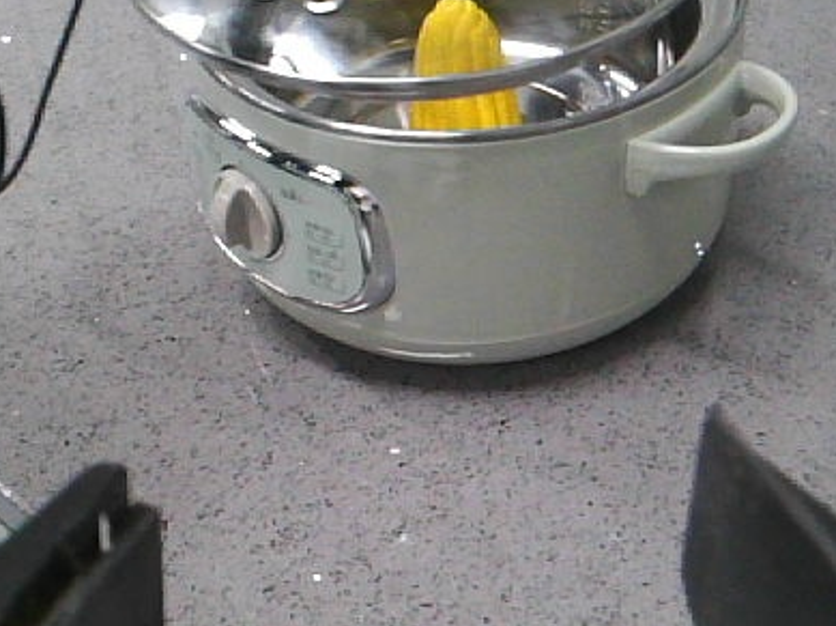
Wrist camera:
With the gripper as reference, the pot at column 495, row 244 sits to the right.
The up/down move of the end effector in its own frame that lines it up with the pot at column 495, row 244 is 0.068 meters down.
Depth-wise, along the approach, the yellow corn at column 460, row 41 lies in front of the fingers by 0.408 meters.
